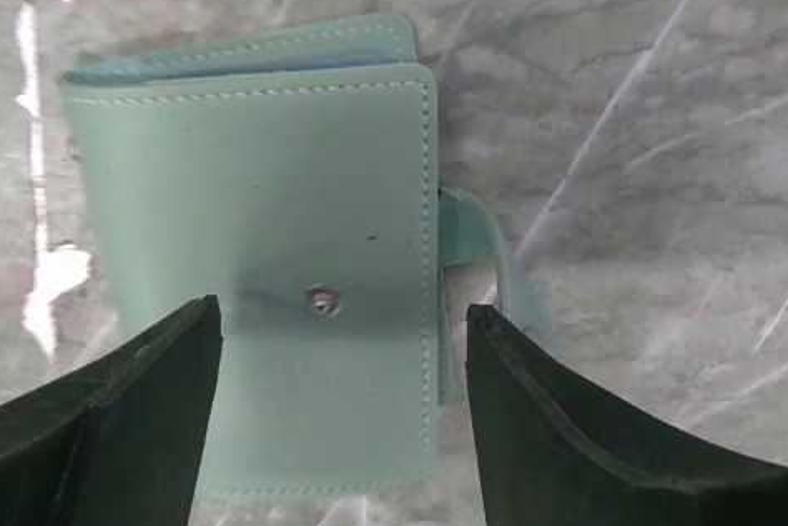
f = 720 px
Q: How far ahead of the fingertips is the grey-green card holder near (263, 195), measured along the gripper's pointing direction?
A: 2.3cm.
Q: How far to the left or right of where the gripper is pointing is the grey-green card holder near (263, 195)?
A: 1.6cm left.
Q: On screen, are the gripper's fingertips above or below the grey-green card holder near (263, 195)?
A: Below.
